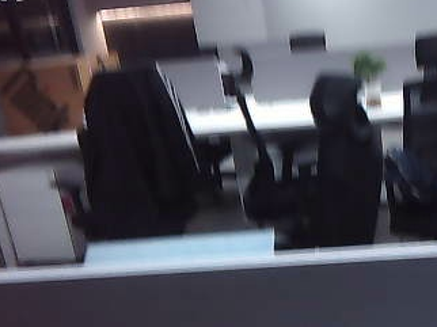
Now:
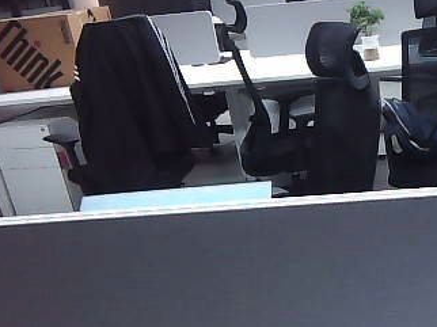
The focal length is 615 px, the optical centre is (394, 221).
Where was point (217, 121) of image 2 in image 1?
[221, 167]
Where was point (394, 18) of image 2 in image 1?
[396, 68]
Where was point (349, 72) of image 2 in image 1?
[352, 124]
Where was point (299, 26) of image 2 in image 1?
[303, 74]
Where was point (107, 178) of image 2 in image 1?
[110, 222]
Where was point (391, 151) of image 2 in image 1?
[392, 199]
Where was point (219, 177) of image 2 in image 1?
[221, 222]
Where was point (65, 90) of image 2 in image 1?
[73, 136]
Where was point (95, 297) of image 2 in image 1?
out of view
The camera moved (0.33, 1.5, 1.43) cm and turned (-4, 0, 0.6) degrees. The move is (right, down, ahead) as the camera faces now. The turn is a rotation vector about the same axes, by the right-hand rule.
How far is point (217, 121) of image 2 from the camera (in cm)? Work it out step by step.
Same point in image 1: (221, 167)
Lens distortion: small
With the camera's turn undone = (221, 167) rotated by (4, 0, -0.6) degrees = (219, 125)
Parallax in y = 125 - 121 = 4 px, too small to triangulate
Depth: about 419.5 cm
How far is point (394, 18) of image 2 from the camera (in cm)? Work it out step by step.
Same point in image 1: (396, 68)
Lens distortion: small
With the camera's turn undone = (396, 68) rotated by (4, 0, -0.6) degrees = (394, 22)
Parallax in y = 22 - 18 = 4 px, too small to triangulate
Depth: about 389.4 cm
